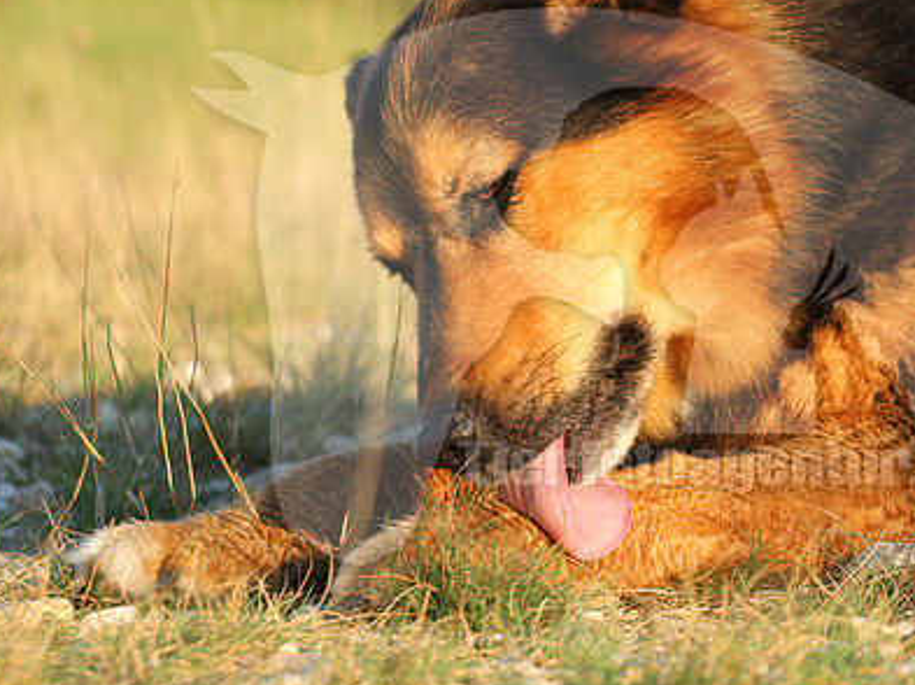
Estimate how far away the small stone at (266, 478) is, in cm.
388.1
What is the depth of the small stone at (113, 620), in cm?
261.6
